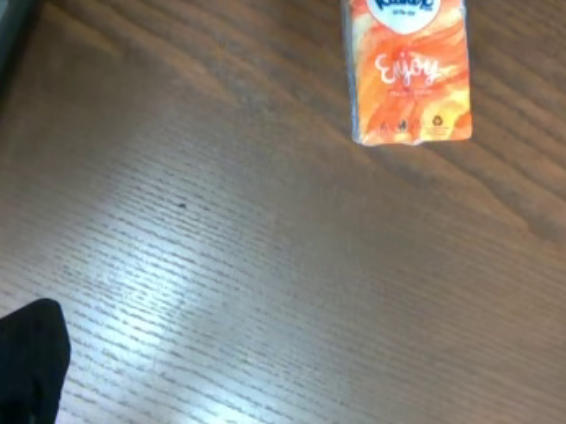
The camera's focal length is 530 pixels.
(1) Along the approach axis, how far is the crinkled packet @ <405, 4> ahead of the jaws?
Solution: 16.4 centimeters
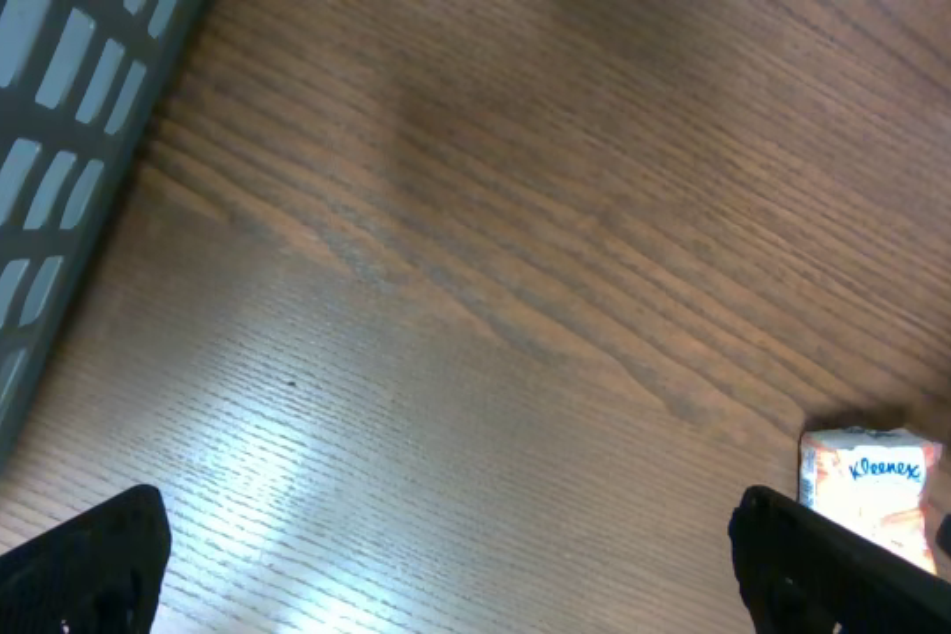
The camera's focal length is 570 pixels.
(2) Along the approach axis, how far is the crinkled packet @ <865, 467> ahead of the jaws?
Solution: 13.5 centimeters
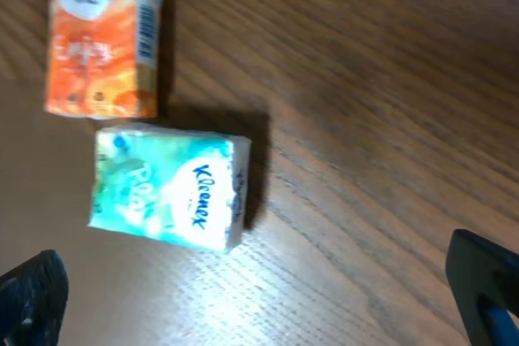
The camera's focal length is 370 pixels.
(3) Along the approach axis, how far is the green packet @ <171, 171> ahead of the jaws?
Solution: 7.2 centimeters
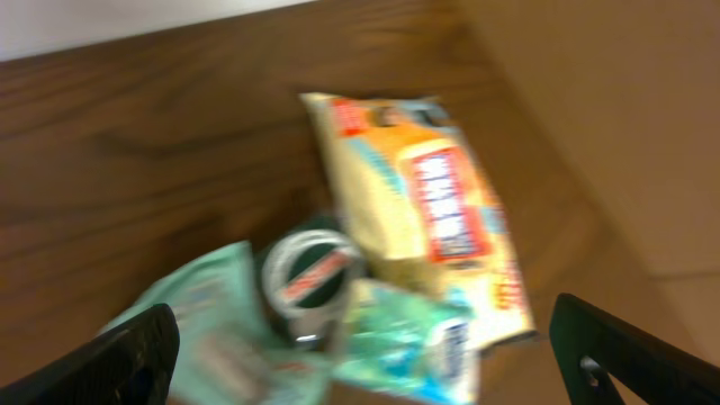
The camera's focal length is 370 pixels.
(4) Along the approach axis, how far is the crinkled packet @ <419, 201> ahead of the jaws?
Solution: 15.5 centimeters
